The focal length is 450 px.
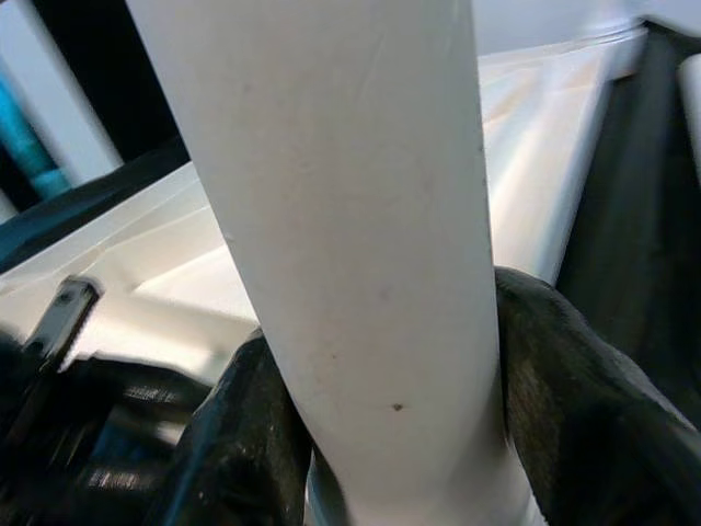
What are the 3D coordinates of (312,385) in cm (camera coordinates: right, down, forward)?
(-0.5, 1.8, 6.3)

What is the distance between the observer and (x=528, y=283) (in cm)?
7.6

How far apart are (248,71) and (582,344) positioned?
56 mm

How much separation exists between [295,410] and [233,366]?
1.2 centimetres

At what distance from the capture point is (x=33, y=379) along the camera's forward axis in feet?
0.494

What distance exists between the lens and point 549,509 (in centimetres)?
6.3

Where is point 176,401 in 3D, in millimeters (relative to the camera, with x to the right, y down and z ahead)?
(-63, 53, 162)

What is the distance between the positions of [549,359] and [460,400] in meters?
0.014

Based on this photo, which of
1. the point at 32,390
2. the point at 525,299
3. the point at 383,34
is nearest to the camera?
the point at 383,34

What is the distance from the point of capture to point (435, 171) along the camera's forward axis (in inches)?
2.18

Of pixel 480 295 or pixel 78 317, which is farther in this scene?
pixel 78 317

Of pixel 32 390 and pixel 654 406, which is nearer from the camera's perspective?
pixel 654 406

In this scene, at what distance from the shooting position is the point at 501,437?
7.4cm

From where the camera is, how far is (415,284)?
5.7 centimetres

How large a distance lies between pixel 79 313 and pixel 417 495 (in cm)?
15.8

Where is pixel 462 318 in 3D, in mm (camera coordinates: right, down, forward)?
(16, 9, 61)

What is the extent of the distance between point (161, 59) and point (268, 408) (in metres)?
0.048

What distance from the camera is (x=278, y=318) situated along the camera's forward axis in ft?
0.200

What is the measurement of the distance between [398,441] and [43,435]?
0.141m

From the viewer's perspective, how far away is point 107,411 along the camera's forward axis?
0.161 m

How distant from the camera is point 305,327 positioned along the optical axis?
0.195 feet

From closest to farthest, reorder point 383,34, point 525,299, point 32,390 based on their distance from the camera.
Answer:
point 383,34 < point 525,299 < point 32,390

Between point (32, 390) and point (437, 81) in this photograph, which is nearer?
point (437, 81)
